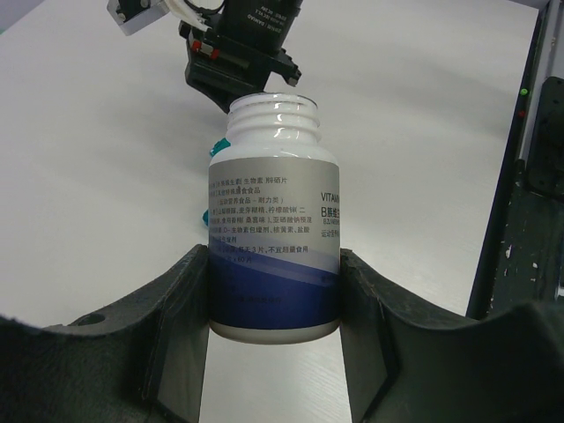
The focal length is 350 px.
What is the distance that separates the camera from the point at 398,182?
1.323ft

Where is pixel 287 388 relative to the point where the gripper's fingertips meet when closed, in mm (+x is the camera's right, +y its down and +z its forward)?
(8, 137, 156)

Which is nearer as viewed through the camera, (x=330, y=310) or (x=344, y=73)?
(x=330, y=310)

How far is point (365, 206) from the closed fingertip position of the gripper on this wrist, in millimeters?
259

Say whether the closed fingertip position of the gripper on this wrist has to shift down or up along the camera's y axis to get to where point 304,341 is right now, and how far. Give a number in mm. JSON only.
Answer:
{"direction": "down", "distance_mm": 23}

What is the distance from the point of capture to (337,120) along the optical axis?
17.39 inches

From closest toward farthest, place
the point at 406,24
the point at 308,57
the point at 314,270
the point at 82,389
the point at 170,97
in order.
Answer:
1. the point at 82,389
2. the point at 314,270
3. the point at 170,97
4. the point at 308,57
5. the point at 406,24

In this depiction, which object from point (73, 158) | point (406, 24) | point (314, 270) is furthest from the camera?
point (406, 24)

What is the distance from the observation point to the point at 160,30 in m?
0.51

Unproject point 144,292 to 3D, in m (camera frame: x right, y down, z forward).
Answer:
(-0.038, 0.022, 0.095)

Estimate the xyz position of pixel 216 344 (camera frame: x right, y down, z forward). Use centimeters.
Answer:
(-6.2, 12.1, 32.0)

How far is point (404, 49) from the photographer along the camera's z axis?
1.657 ft

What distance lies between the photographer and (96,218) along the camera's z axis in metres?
0.37

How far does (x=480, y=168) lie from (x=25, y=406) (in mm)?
469

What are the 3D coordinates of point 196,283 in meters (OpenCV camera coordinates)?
(-0.028, 0.022, 0.110)

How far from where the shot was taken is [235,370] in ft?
1.02

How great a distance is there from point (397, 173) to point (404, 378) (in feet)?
1.21

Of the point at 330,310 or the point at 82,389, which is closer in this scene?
the point at 82,389

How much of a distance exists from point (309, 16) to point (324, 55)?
0.298ft

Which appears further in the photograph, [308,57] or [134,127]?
[308,57]

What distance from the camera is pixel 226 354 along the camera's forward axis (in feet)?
1.04

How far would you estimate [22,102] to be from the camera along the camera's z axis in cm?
44.0

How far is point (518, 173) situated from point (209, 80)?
0.38m

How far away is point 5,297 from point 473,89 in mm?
608

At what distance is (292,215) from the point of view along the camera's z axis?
0.363 feet

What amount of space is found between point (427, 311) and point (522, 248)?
0.37 m

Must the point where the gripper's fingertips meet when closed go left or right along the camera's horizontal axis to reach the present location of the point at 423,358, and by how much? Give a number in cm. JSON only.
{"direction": "right", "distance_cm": 2.7}
